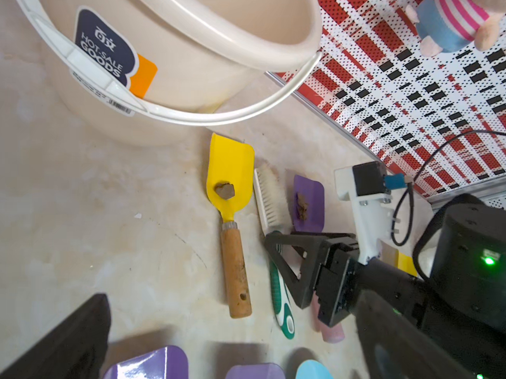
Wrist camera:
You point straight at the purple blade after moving 0.065 meters left and 0.135 meters down.
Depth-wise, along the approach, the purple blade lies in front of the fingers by 0.048 meters.
